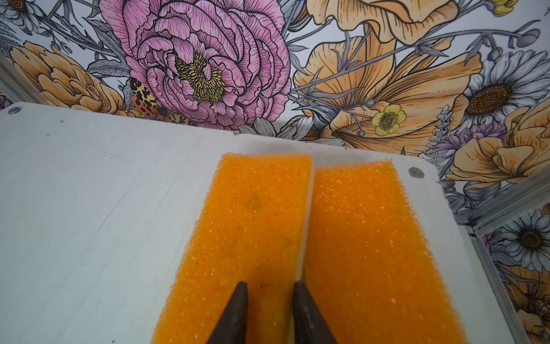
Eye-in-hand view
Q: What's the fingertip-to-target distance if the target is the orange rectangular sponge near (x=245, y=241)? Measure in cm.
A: It measures 2.9 centimeters.
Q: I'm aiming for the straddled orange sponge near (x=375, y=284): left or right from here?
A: I'm going with right.
